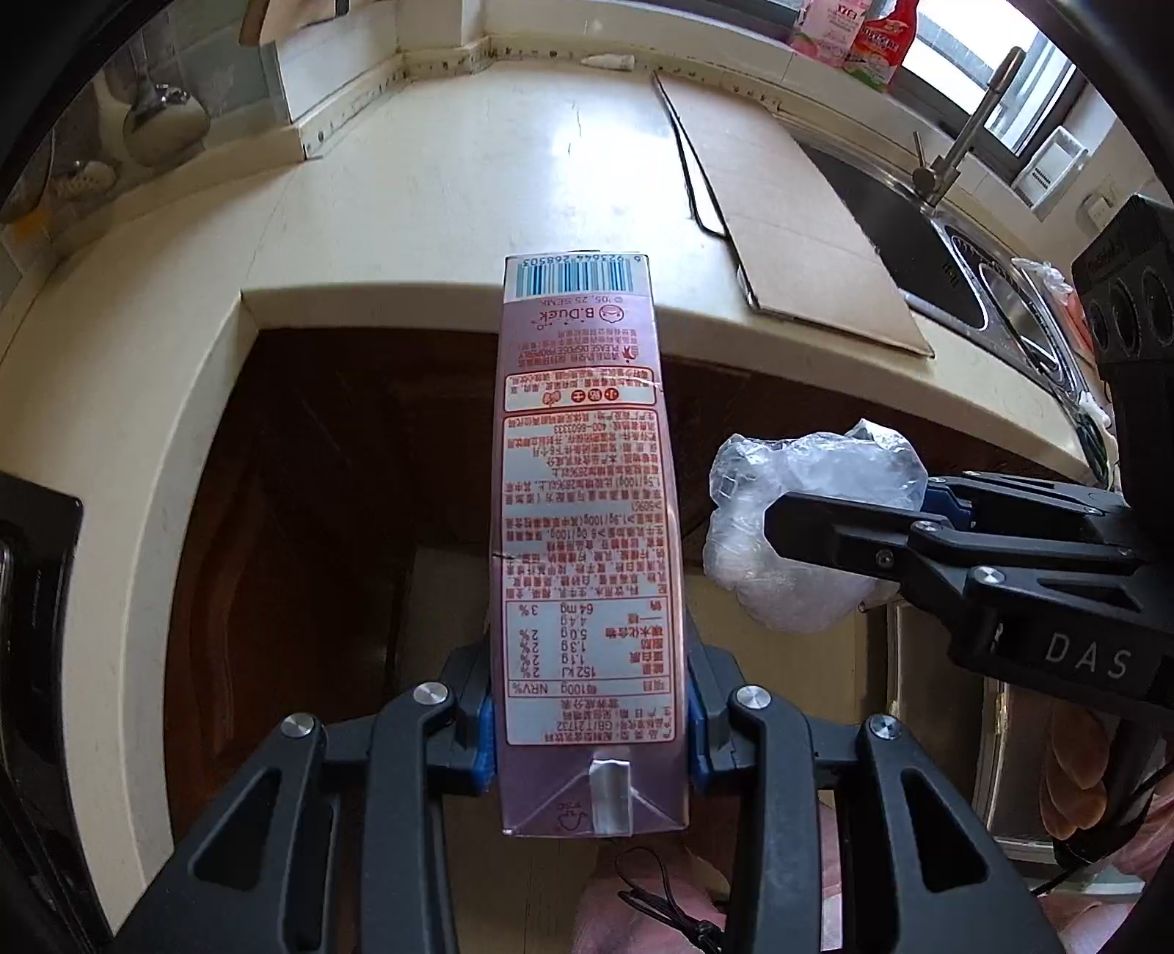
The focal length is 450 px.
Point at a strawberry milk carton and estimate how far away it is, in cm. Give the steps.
Location: (582, 529)
Edges: (491, 547), (679, 541)
Span in the image = √((679 − 491)² + (547 − 541)²) = 188 px
Real span ≈ 3.4 cm
Distance = focal length × real span / span in the image = 450 × 3.4 / 188 = 8.1 cm
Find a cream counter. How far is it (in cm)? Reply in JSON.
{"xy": [439, 183], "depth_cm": 25.1}
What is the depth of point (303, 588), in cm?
38.1
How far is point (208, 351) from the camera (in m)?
0.185
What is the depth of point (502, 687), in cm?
7.5
